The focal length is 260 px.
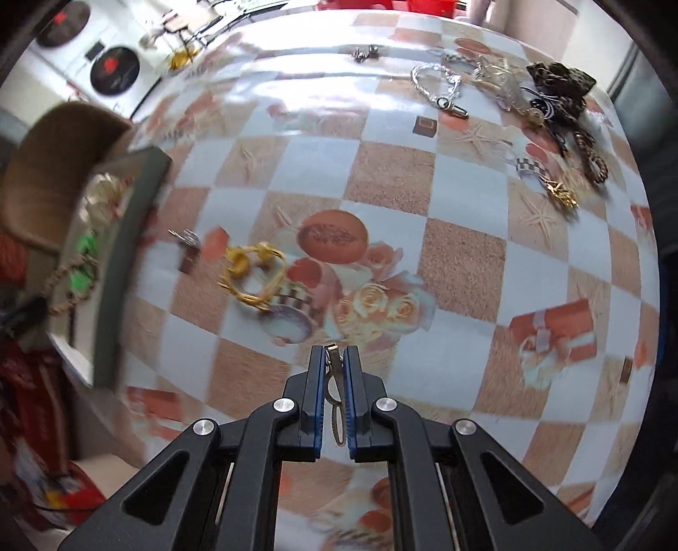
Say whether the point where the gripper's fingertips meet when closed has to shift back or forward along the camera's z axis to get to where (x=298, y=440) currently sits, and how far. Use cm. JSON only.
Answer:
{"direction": "back", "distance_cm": 6.1}

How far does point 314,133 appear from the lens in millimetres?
212

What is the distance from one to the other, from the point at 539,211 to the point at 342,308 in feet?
0.61

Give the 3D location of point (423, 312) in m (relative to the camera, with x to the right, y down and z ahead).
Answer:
(0.062, 0.015, 0.169)

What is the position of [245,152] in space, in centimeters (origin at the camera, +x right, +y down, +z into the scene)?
(-8.7, -13.6, 22.4)

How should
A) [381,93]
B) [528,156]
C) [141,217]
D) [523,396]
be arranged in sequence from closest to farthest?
[523,396] → [528,156] → [381,93] → [141,217]

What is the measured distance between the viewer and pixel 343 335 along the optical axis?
17.6 cm

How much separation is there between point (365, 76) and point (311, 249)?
0.21 metres

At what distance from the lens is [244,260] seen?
196mm

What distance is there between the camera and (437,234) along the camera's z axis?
0.17m

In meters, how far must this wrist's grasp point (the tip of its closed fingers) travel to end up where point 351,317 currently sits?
0.05

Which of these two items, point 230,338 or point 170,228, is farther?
point 170,228

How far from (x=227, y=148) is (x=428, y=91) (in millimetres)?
219

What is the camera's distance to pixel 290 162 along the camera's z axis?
210 millimetres

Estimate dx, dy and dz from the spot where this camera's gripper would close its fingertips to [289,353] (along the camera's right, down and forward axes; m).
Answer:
(-0.032, 0.010, 0.052)

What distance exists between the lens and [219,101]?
0.840ft

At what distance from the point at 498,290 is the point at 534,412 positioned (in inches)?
4.00

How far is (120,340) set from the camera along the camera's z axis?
221 millimetres

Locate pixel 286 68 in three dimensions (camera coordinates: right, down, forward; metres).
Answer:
(-0.058, -0.284, 0.243)

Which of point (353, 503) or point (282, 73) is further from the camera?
point (282, 73)

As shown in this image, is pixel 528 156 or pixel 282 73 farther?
pixel 282 73

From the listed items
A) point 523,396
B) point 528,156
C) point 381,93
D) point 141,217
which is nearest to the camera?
point 523,396

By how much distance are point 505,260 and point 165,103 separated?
0.53 m

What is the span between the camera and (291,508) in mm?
156

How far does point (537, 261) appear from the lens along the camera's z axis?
156mm

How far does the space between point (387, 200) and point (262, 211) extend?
10.2cm

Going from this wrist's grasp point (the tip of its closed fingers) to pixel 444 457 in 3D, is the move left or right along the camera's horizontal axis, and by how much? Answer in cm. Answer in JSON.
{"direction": "right", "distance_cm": 3.5}
